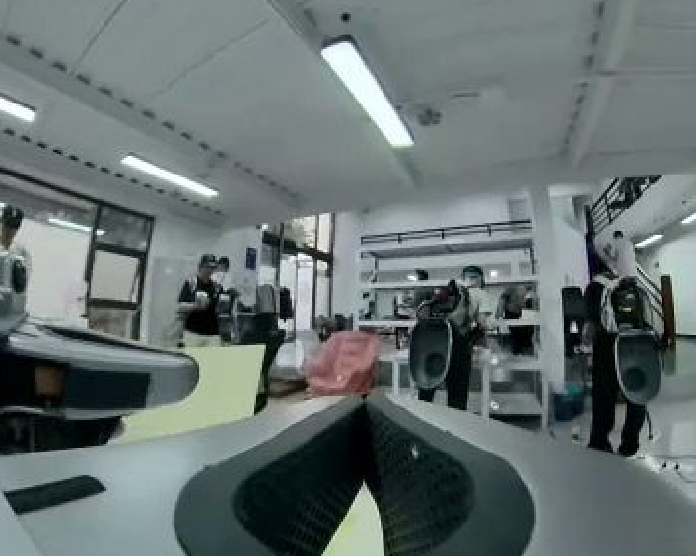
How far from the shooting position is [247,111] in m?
2.360

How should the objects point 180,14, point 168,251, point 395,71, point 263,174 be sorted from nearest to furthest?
point 180,14
point 395,71
point 263,174
point 168,251

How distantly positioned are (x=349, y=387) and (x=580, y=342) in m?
3.265

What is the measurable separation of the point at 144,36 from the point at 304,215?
311.4cm

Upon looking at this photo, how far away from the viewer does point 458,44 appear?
1551mm

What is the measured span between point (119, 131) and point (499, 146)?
161.92 inches

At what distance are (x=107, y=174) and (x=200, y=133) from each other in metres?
2.102

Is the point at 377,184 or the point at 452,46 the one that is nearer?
the point at 452,46

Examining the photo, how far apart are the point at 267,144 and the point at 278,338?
201.1cm

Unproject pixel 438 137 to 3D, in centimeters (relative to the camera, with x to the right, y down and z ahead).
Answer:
(90.4, -141.1, 269.7)

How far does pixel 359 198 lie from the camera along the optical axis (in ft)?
13.256

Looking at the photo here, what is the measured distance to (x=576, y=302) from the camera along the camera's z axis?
3.418 m

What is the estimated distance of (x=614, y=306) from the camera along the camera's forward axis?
149.4 centimetres

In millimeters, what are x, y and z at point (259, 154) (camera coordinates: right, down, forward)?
(-1017, -1377, 3130)

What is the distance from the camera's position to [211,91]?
2.081 meters

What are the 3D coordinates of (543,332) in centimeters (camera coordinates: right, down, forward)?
(194.3, 57.6, 263.3)

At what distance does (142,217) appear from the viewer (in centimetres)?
420.9

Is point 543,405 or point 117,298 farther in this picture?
point 117,298

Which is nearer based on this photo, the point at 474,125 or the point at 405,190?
the point at 474,125

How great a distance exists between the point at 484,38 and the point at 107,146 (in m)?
4.018

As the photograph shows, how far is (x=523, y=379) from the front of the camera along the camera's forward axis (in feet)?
9.883

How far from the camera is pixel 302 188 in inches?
160.76

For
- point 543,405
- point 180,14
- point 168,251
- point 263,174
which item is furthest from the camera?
point 168,251
